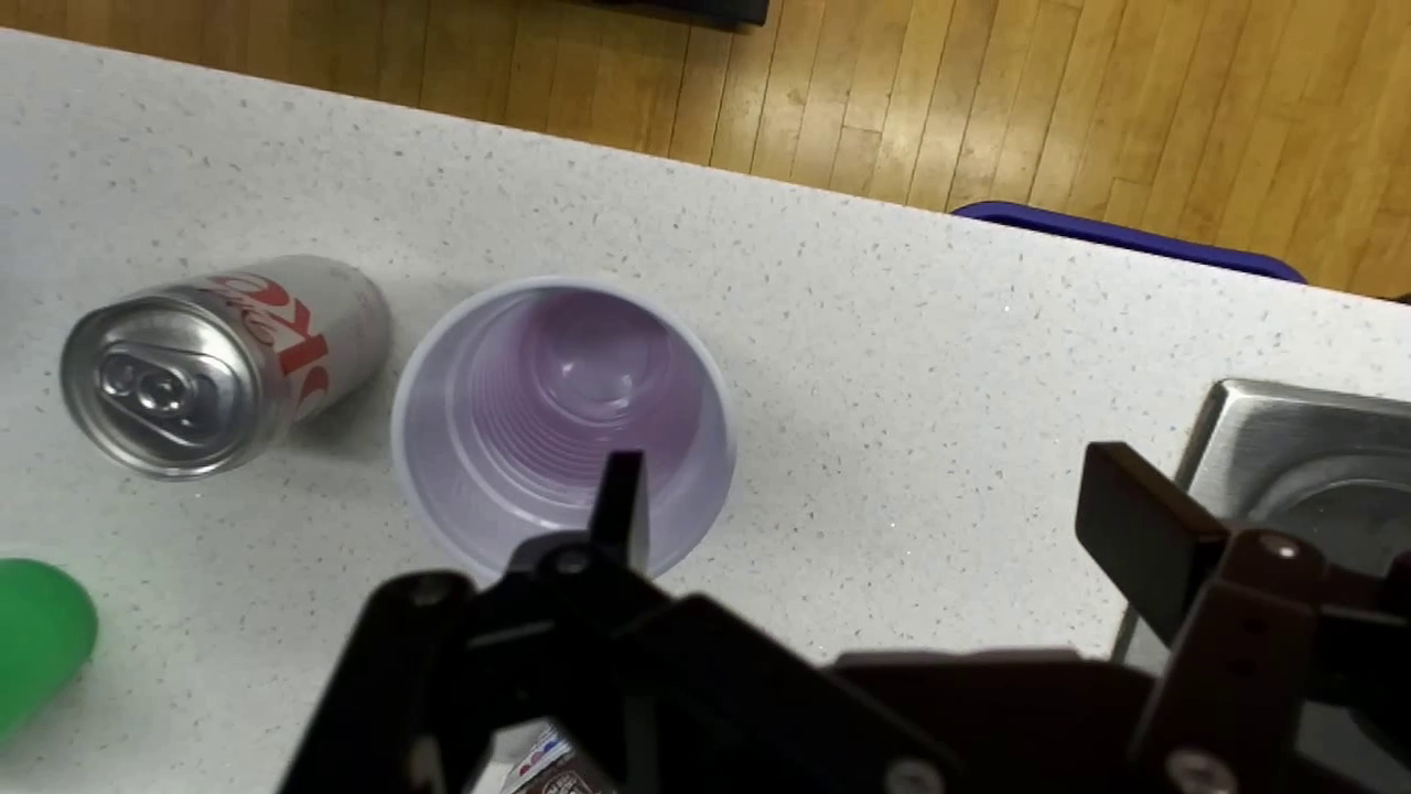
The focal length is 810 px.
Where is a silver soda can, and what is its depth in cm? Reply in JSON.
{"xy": [217, 356], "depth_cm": 22.6}
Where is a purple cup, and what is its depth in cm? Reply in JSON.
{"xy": [556, 376], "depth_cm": 33.6}
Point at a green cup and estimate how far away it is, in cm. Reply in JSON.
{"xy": [46, 604], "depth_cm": 33.5}
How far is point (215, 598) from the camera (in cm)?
36.0
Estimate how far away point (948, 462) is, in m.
0.35
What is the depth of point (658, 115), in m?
1.14
